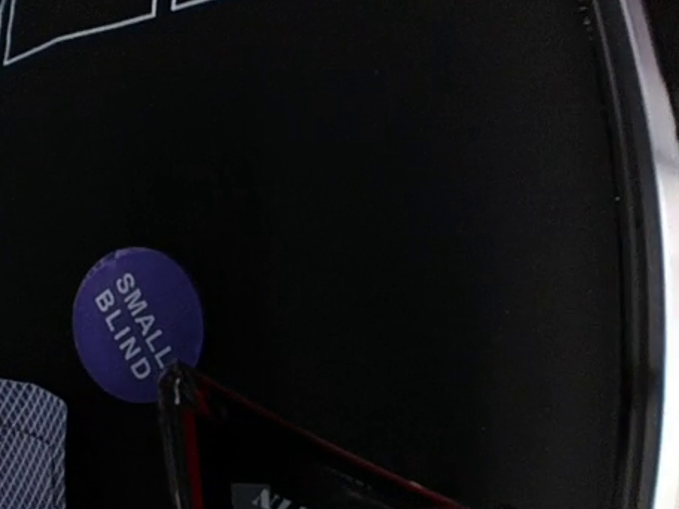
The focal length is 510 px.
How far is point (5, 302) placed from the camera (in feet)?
0.487

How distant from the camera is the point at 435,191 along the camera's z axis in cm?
12.6

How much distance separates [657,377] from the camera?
0.394 ft

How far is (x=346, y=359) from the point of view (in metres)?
0.128

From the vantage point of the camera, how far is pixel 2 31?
159mm

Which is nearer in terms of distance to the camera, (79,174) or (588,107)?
(588,107)

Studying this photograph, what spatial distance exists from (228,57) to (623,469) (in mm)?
158

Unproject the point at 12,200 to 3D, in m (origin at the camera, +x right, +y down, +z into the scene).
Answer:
(-0.113, -0.020, 0.151)

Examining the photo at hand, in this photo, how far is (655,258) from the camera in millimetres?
122

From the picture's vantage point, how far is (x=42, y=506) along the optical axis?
0.137 metres

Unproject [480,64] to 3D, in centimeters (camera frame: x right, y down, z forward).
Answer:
(3.7, -5.0, 12.5)

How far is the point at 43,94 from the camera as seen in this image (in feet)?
0.498

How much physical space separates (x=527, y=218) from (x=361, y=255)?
0.142ft

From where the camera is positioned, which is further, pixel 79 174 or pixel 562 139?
pixel 79 174

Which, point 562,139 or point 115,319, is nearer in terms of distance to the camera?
point 562,139

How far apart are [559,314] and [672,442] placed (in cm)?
5.7

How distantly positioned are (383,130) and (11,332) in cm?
13.8

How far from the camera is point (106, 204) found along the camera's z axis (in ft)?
0.471

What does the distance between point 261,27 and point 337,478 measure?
12.2cm

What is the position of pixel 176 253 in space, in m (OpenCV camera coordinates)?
(-0.046, 0.000, 0.138)

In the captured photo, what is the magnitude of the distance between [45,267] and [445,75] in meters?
0.135
